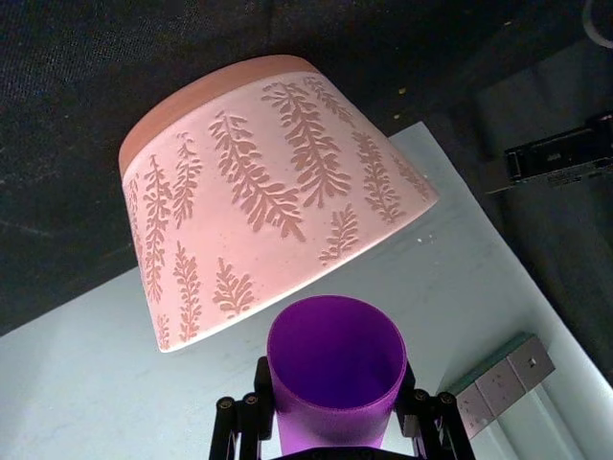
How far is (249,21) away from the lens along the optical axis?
0.389ft

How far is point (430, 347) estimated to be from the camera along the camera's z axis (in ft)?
2.593

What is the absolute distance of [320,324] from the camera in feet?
0.527

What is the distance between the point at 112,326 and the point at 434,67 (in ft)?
2.198

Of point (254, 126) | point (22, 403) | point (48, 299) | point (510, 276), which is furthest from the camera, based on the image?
point (510, 276)

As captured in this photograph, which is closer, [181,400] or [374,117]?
[374,117]

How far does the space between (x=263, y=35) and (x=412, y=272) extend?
73.3 centimetres

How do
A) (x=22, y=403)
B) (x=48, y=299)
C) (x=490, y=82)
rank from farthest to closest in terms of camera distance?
(x=22, y=403), (x=490, y=82), (x=48, y=299)

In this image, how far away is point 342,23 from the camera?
152 millimetres

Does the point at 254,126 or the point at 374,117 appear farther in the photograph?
the point at 374,117

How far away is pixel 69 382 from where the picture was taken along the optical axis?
2.160 feet

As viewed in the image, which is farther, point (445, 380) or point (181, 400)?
point (445, 380)

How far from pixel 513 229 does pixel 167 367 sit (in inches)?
28.64

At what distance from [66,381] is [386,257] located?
2.109ft

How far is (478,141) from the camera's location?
0.750m

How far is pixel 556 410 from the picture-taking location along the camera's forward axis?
2.690 ft

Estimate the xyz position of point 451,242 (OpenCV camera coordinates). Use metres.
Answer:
(0.322, 0.027, 0.832)

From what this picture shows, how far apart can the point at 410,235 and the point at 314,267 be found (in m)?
0.743

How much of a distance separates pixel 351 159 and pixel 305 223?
2.8cm

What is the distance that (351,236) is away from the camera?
110 millimetres

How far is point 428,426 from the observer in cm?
12.9

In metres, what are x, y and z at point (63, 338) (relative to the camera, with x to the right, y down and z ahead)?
(-0.431, 0.193, 0.666)

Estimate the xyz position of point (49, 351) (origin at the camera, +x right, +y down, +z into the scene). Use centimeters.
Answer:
(-45.3, 21.3, 66.0)
